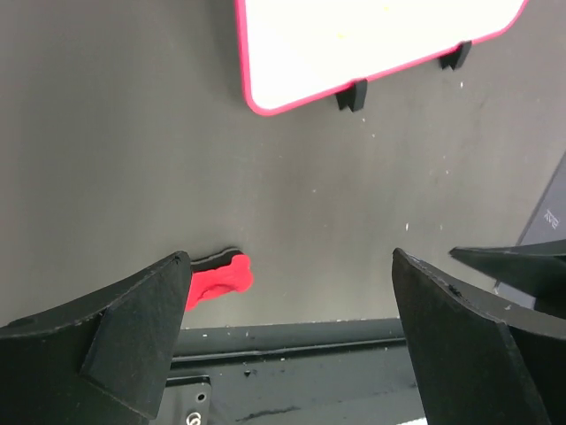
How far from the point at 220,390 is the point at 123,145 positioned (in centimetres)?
24.8

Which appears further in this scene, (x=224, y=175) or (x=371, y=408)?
(x=371, y=408)

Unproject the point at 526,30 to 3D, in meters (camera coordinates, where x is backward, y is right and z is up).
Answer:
(-0.464, 0.325, 0.248)

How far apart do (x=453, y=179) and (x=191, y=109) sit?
1.115 ft

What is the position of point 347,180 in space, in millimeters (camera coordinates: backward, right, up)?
(-370, 64, 35)

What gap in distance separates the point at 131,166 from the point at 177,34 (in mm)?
110

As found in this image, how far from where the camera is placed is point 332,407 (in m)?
0.42

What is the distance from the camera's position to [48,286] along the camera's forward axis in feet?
0.86

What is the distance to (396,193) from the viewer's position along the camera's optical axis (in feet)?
1.33

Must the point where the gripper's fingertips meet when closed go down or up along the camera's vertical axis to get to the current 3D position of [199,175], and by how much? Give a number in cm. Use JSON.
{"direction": "up", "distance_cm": 5.1}

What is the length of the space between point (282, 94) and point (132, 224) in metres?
0.16

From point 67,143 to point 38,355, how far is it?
236 mm

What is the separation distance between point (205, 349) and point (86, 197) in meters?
0.18

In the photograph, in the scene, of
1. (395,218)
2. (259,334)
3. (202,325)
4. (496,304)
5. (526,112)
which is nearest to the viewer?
(496,304)

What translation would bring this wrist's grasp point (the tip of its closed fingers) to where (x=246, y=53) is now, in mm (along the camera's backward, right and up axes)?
(-87, -29, 128)

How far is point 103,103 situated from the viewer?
256mm

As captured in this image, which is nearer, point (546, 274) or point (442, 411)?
point (442, 411)

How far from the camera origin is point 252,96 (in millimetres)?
263

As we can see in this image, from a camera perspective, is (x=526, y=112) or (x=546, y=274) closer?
(x=546, y=274)

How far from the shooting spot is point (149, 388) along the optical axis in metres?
0.11

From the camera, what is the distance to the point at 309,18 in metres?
0.24

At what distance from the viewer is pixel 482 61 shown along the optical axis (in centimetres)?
43.4

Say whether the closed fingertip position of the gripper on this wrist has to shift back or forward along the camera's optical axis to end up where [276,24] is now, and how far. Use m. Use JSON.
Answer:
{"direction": "forward", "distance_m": 0.084}

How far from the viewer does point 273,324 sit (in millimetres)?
366

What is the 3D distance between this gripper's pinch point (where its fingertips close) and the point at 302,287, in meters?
0.23

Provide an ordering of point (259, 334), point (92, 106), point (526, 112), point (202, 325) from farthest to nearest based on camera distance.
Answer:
point (526, 112) > point (259, 334) > point (202, 325) > point (92, 106)

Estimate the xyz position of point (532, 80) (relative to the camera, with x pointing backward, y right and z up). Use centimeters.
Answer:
(-49.0, 35.2, 19.1)
